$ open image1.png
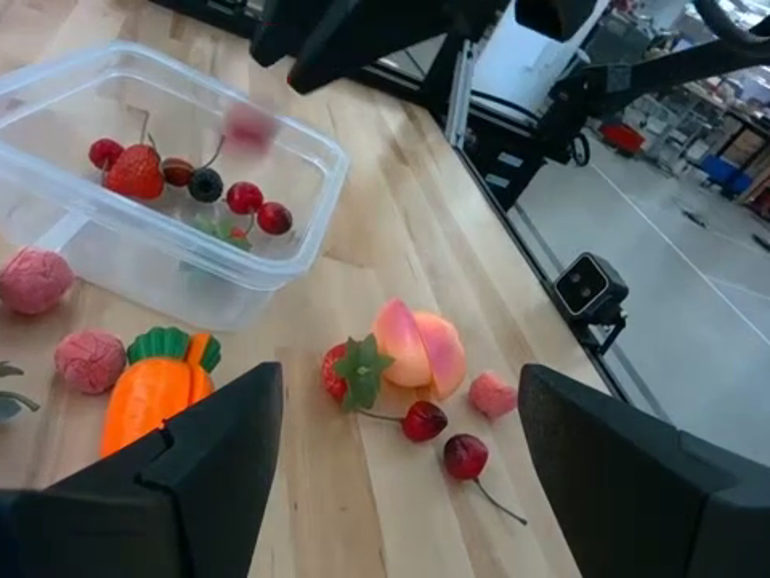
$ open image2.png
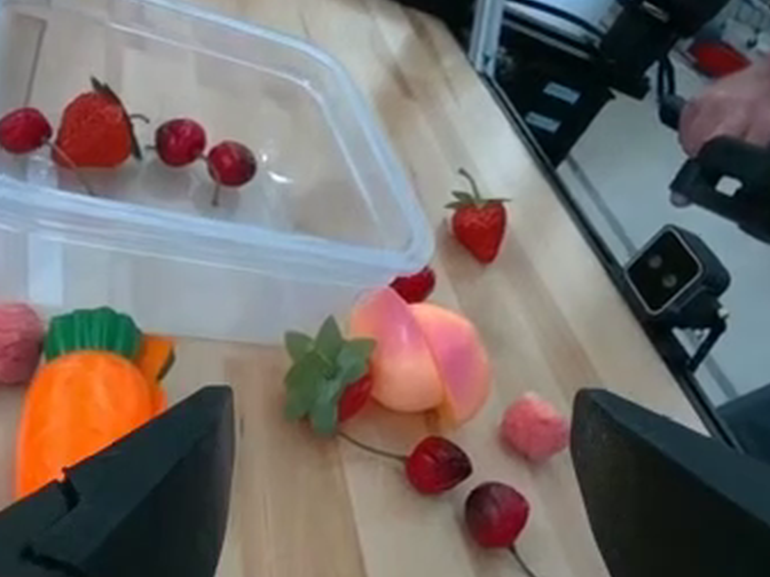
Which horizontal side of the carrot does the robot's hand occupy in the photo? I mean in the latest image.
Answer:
Right.
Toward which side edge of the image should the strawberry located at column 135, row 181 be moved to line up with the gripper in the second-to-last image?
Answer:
Right.
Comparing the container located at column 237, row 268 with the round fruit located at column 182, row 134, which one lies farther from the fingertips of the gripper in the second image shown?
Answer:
The round fruit.
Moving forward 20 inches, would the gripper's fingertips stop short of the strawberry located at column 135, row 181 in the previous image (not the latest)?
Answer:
No.
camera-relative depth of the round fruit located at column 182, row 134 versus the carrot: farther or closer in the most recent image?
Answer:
Farther.
